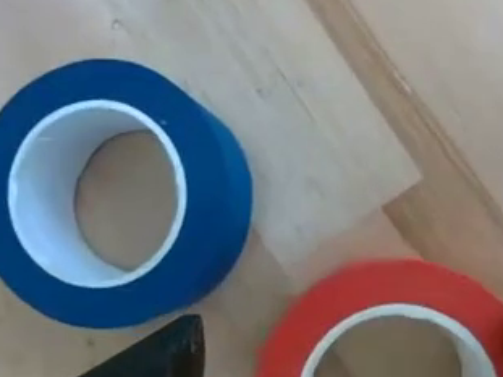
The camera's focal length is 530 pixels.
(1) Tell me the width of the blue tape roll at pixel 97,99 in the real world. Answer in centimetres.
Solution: 6.1 centimeters
